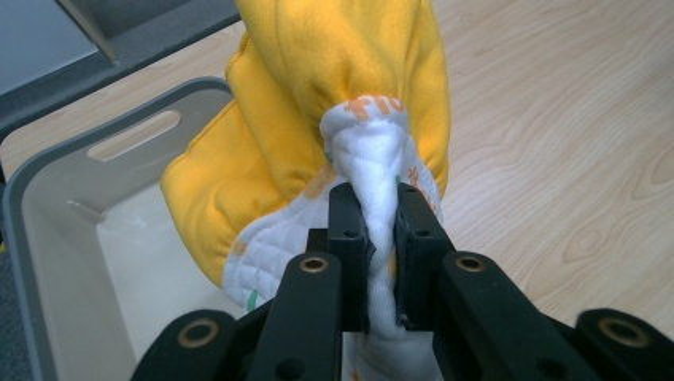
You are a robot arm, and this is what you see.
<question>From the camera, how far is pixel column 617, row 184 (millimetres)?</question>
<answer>326 millimetres</answer>
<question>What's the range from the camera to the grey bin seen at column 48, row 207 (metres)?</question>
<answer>0.287 metres</answer>
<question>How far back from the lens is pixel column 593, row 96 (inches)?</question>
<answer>14.7 inches</answer>
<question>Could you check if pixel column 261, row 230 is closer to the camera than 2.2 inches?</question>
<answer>No</answer>
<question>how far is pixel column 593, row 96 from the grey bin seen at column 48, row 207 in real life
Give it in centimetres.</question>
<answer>54.2 centimetres</answer>
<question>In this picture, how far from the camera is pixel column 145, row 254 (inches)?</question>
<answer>12.7 inches</answer>
